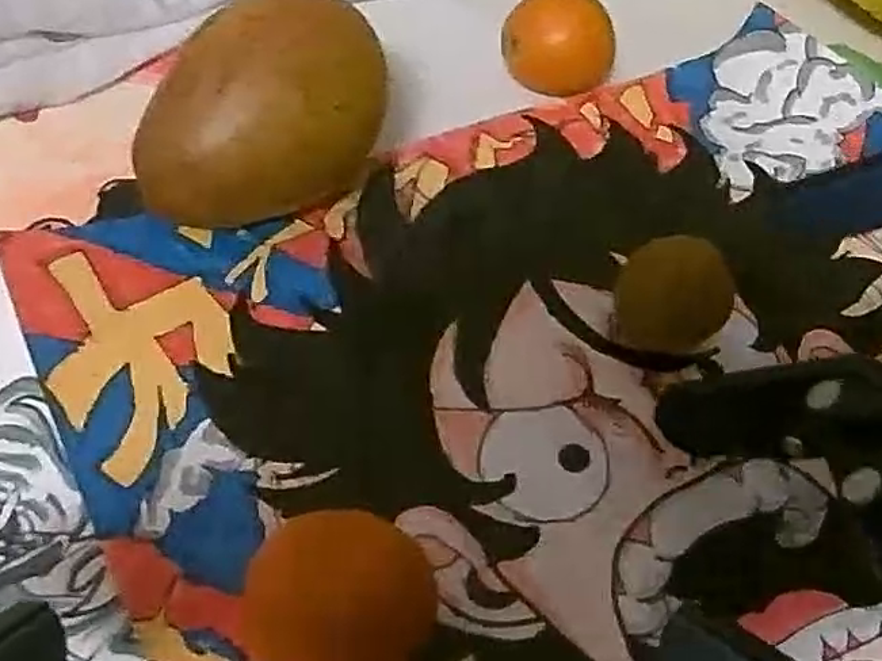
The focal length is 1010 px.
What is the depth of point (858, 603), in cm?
19.5
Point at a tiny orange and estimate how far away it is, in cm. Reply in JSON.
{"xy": [557, 41], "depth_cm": 28.5}
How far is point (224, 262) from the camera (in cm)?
24.5
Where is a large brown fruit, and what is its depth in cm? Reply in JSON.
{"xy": [264, 122], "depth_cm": 22.6}
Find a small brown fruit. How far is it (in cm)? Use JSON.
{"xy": [671, 291], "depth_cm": 22.2}
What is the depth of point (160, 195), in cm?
23.4
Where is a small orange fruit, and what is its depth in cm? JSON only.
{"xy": [338, 603], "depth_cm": 16.5}
